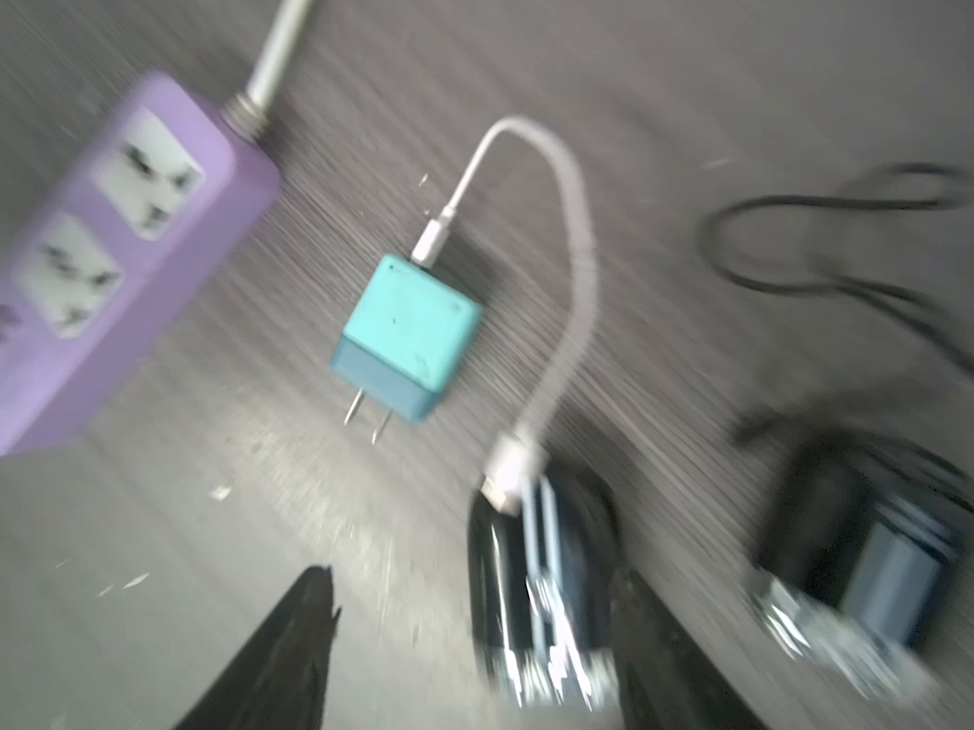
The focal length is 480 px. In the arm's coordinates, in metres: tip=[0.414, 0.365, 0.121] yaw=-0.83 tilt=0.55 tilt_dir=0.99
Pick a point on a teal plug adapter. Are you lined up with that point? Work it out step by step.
Teal plug adapter: at (408, 345)
Going straight down, the gripper lands at: (520, 497)
Offset right in the image ≈ -0.038 m
Offset up in the image ≈ 0.046 m
Image right, in the arm's axes = (cos(yaw), sin(yaw)) = (cos(-0.83), sin(-0.83)) = (0.675, -0.738)
Image up, in the arm's axes = (-sin(yaw), cos(yaw)) = (0.738, 0.675)
Move = offset right × image right + offset up × image up = -0.038 × (0.675, -0.738) + 0.046 × (0.738, 0.675) = (0.008, 0.059) m
New position = tip + move = (0.414, 0.365) + (0.008, 0.059) = (0.422, 0.424) m
Distance to move = √(0.008² + 0.059²) = 0.060 m
Lined up (within 0.02 m)? 0.060 ≥ 0.02, so no
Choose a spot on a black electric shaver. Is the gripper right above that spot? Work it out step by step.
Black electric shaver: at (538, 575)
Going straight down, the gripper lands at: (520, 497)
Offset right in the image ≈ 0.007 m
Offset up in the image ≈ -0.022 m
Image right, in the arm's axes = (cos(yaw), sin(yaw)) = (cos(-0.83), sin(-0.83)) = (0.675, -0.738)
Image up, in the arm's axes = (-sin(yaw), cos(yaw)) = (0.738, 0.675)
Move = offset right × image right + offset up × image up = 0.007 × (0.675, -0.738) + (-0.022) × (0.738, 0.675) = (-0.012, -0.020) m
New position = tip + move = (0.414, 0.365) + (-0.012, -0.020) = (0.402, 0.345) m
Distance to move = √((-0.012)² + (-0.020)²) = 0.023 m
Lined up (within 0.02 m)? 0.023 ≥ 0.02, so no
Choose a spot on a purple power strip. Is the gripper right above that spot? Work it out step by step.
Purple power strip: at (109, 265)
Going straight down, the gripper lands at: (520, 497)
Offset right in the image ≈ -0.157 m
Offset up in the image ≈ 0.073 m
Image right, in the arm's axes = (cos(yaw), sin(yaw)) = (cos(-0.83), sin(-0.83)) = (0.675, -0.738)
Image up, in the arm's axes = (-sin(yaw), cos(yaw)) = (0.738, 0.675)
Move = offset right × image right + offset up × image up = -0.157 × (0.675, -0.738) + 0.073 × (0.738, 0.675) = (-0.052, 0.165) m
New position = tip + move = (0.414, 0.365) + (-0.052, 0.165) = (0.362, 0.530) m
Distance to move = √((-0.052)² + 0.165²) = 0.173 m
Lined up (within 0.02 m)? 0.173 ≥ 0.02, so no
